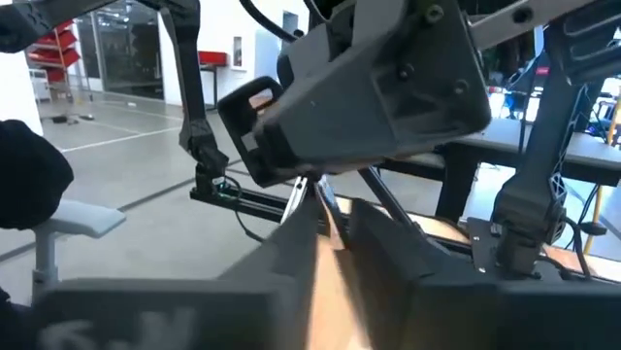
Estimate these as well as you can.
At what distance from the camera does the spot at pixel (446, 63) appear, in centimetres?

10.2

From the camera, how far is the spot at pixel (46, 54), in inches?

176.6

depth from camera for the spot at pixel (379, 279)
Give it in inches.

2.9

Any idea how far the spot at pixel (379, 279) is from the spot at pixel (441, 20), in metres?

0.082

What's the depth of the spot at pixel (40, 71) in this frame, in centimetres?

450.6

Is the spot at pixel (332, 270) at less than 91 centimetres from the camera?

yes

